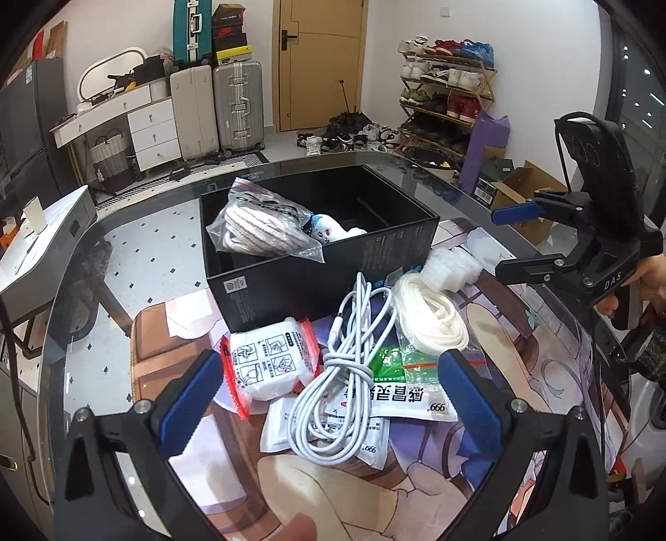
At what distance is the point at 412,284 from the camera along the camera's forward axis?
0.20 m

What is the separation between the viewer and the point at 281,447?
4.77 inches

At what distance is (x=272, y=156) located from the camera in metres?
1.61

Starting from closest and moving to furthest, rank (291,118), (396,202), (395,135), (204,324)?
(204,324), (396,202), (395,135), (291,118)

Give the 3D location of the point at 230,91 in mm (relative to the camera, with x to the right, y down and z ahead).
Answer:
(-683, -1247, 1293)

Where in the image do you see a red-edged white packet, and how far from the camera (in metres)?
[267,362], 0.145 metres

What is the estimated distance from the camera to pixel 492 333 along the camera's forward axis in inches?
7.71

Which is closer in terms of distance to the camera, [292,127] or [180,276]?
[180,276]

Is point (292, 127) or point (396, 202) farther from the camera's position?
point (292, 127)

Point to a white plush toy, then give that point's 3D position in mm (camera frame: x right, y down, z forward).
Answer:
[333, 231], at (2, -41, 233)

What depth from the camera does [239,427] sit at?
0.449 ft

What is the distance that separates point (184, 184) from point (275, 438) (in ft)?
1.44

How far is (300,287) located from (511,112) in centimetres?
170.8

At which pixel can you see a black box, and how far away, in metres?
[333, 266], 0.166 metres

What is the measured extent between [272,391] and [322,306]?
0.246 feet

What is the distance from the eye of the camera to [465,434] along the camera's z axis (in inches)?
5.33

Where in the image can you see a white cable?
(354, 366)

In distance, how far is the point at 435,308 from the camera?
0.610ft

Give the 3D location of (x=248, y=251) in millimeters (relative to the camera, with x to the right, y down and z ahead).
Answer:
(-47, -14, 140)

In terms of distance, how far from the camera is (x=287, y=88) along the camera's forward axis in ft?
6.01

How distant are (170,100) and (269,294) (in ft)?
6.08
